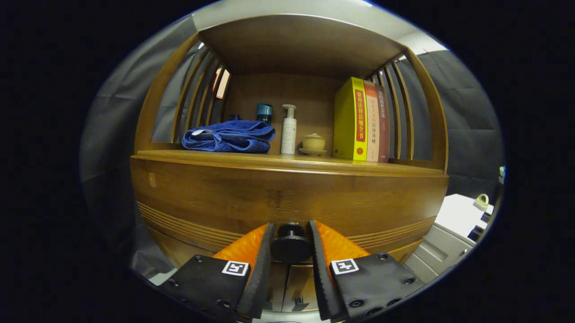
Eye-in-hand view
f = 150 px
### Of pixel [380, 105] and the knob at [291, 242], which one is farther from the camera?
pixel [380, 105]

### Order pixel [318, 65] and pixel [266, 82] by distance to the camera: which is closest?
pixel [318, 65]

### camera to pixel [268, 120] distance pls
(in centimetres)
61.2

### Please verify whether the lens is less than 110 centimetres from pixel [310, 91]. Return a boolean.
true

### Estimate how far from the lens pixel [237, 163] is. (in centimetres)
13.6

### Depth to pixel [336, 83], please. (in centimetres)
58.7

